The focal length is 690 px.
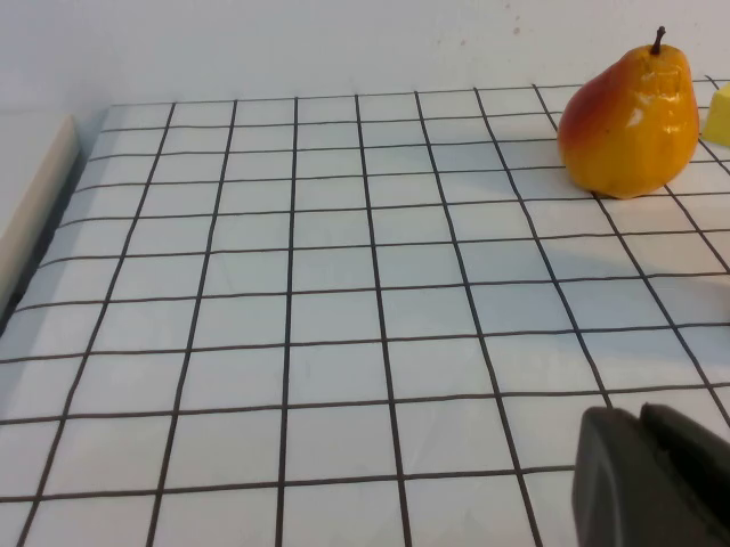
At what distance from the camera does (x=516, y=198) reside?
0.441 m

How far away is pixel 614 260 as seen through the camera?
394mm

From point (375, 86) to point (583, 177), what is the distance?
19.4 cm

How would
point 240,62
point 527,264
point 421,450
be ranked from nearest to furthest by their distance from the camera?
point 421,450 → point 527,264 → point 240,62

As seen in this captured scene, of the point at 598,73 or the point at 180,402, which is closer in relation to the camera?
the point at 180,402

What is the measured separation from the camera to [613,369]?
331 mm

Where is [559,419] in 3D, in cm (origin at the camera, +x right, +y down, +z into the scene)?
(8.5, 6.2, 30.8)

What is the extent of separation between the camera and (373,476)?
28.4cm

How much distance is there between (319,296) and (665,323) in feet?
0.583

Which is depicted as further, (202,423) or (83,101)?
(83,101)

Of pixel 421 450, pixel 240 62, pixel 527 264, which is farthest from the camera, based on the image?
pixel 240 62

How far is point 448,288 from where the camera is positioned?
0.375 m

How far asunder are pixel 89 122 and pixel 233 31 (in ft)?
0.448

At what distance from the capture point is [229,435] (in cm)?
30.0

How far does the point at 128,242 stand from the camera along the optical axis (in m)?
0.405

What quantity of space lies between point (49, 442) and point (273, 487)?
0.326ft

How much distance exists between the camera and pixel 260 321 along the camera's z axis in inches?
13.95

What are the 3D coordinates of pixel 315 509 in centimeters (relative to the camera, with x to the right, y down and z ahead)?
(-2.0, 9.0, 27.3)

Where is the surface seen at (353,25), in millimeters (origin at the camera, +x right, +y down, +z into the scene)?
(-11, -189, 517)

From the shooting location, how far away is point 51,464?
28.8 centimetres

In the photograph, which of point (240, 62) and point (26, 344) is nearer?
point (26, 344)

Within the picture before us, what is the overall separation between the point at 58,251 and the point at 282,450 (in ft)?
0.645

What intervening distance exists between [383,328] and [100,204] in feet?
0.675
